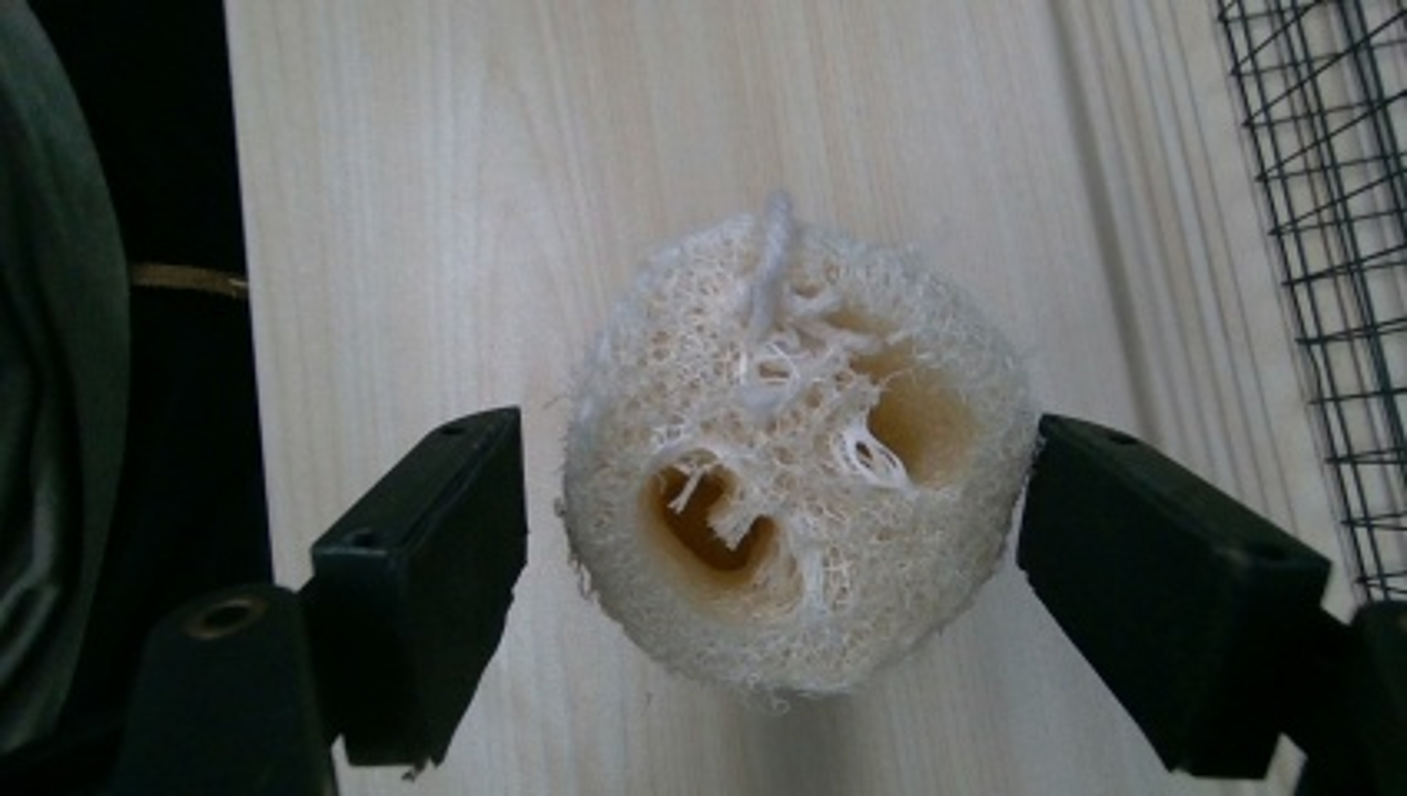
> How broad is the pale loofah sponge?
1. 103 mm
2. 57 mm
2
> From where this photo was taken, how far away is the pale loofah sponge?
1. 183 mm
2. 128 mm
3. 262 mm
4. 90 mm
4
